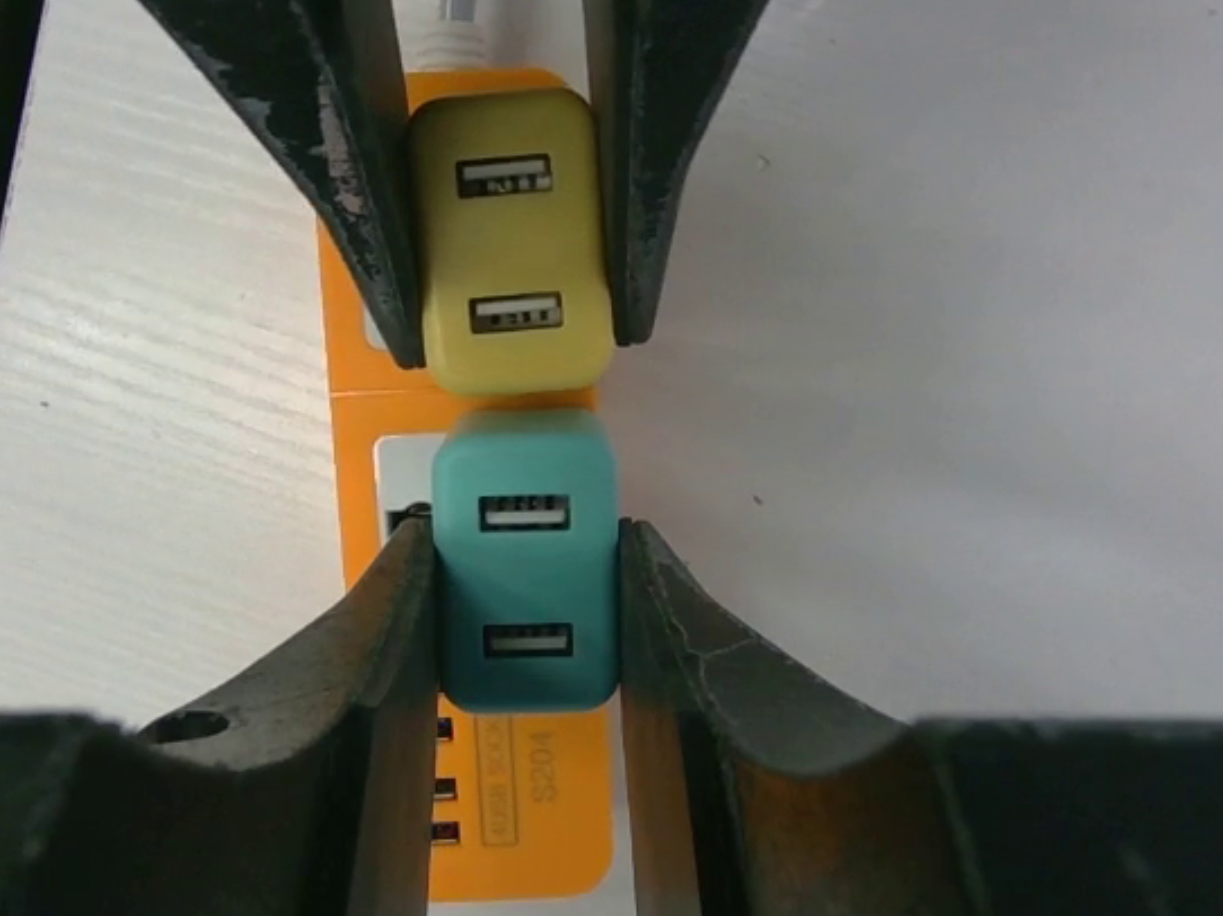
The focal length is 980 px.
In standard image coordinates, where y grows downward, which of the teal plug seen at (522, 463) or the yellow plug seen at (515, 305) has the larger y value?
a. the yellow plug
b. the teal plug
b

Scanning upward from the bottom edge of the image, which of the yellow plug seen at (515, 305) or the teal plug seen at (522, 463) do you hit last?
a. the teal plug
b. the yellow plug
b

